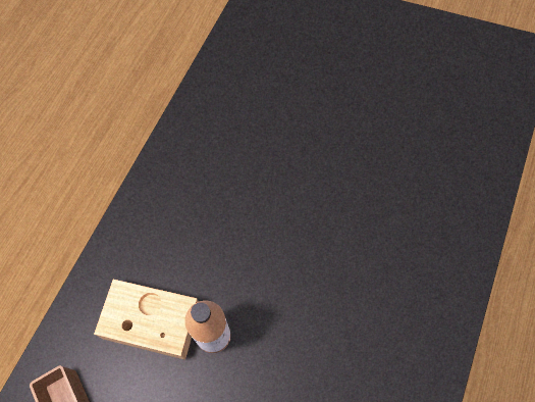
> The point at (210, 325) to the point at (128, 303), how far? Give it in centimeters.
21
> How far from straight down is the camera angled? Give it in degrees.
27
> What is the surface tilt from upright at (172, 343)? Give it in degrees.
90
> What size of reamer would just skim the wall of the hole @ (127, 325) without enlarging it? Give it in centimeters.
2
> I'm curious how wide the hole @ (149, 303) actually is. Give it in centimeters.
4
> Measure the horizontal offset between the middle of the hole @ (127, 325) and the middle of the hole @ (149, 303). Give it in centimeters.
6
